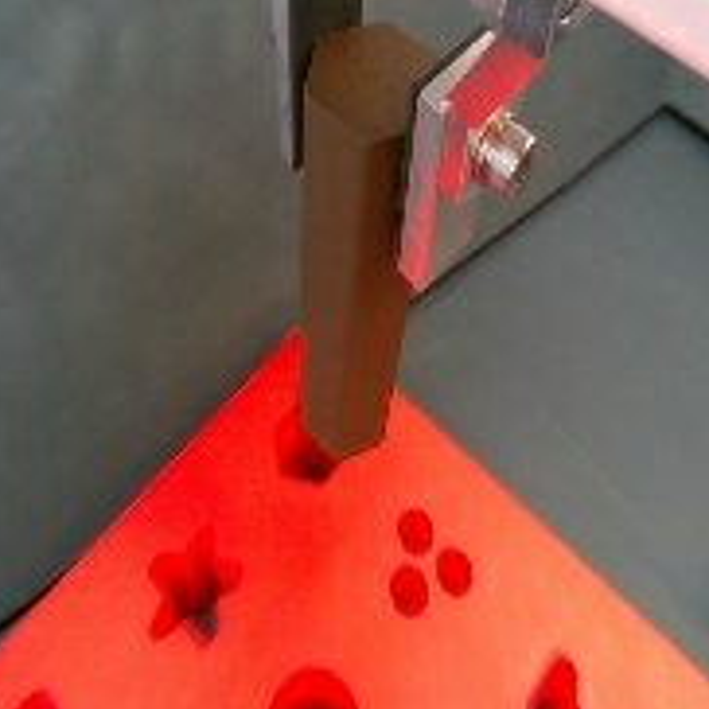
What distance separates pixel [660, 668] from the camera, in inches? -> Depth: 9.5 in.
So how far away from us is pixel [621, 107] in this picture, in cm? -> Roughly 46.5 cm.
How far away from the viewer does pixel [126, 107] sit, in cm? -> 29.8 cm.
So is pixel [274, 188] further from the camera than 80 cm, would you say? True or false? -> false
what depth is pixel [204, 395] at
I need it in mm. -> Close to 326 mm.
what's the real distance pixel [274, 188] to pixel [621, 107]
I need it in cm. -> That's roughly 28.9 cm.
